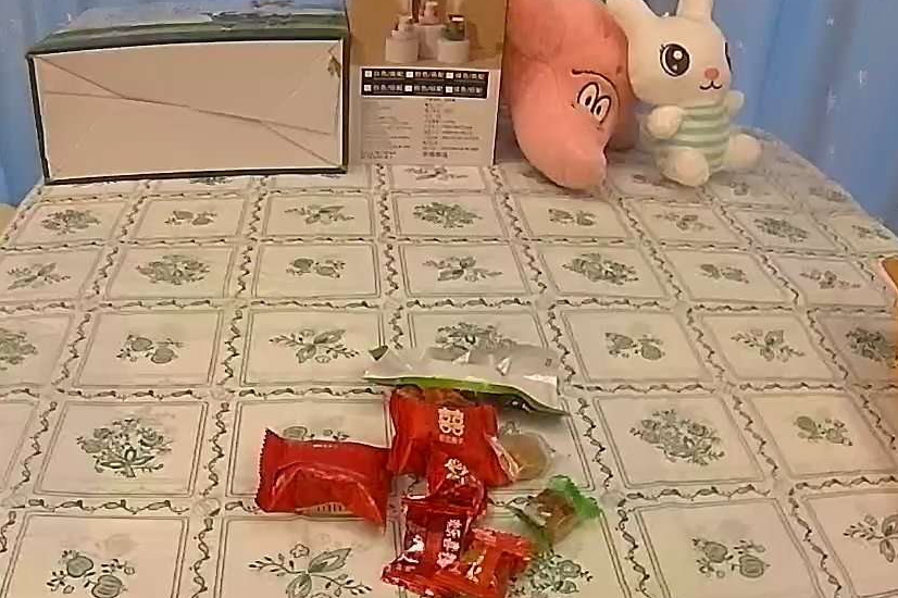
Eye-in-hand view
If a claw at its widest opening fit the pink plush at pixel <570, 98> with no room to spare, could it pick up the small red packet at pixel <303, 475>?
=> yes
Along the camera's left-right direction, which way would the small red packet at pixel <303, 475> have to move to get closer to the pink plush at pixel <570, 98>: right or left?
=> right
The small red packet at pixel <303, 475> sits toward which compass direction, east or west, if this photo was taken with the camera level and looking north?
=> west
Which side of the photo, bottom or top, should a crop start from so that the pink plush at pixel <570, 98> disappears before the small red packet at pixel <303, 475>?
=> top
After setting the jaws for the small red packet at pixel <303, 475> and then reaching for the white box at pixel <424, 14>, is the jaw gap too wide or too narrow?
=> too narrow
